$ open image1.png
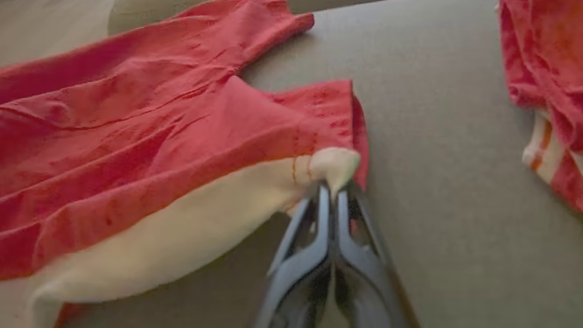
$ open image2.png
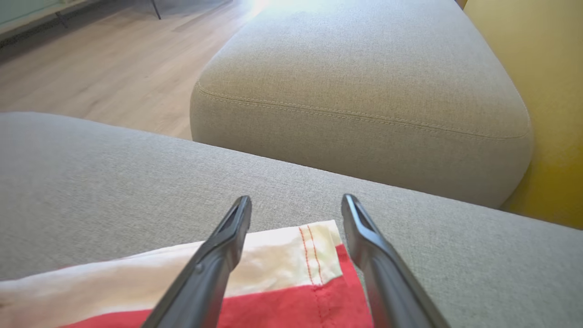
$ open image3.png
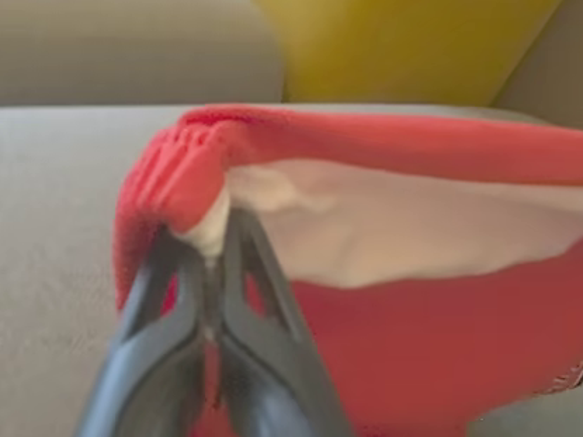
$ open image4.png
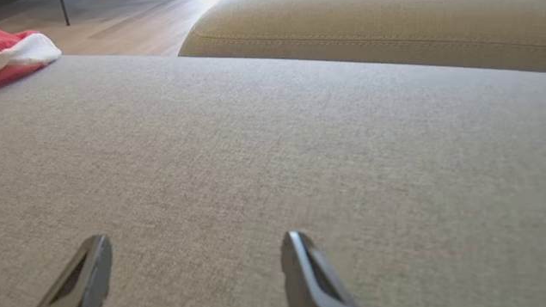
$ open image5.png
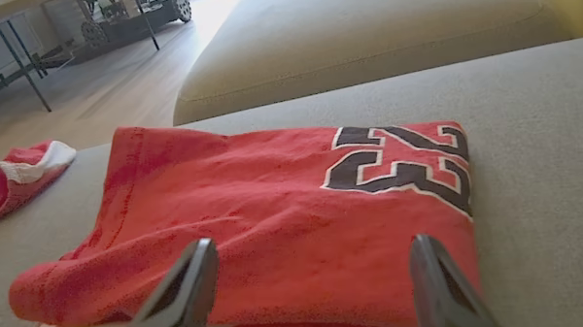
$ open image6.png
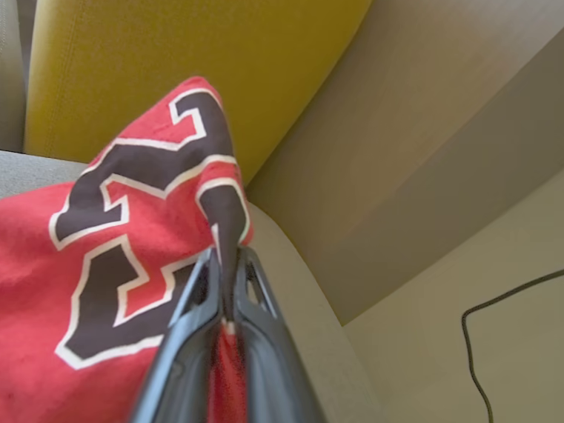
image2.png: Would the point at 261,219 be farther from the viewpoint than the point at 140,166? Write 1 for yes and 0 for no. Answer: 0
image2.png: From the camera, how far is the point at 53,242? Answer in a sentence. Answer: From where the picture was taken, the point at 53,242 is about 0.170 m away.
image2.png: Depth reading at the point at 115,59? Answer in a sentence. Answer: The photo places the point at 115,59 at a depth of 1.479 m.
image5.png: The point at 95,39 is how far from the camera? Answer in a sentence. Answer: The point at 95,39 is at a depth of 3.039 m.
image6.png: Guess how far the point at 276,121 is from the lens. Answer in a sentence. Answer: The camera is separated from the point at 276,121 by 0.459 m.
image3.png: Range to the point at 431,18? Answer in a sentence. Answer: The camera sees the point at 431,18 at a depth of 0.803 m.
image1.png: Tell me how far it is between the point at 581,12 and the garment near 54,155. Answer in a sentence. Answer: In the real scene, the point at 581,12 and the garment near 54,155 are separated by 0.302 m, point to point.
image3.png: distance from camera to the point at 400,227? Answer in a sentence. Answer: Looking through the camera, the point at 400,227 is about 0.134 m away.
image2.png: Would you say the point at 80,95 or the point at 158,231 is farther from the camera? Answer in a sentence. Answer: Between the point at 80,95 and the point at 158,231, the one lying at greater depth is the point at 80,95.
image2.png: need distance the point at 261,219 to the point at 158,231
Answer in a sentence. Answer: The distance from the point at 261,219 to the point at 158,231 is 0.079 m.
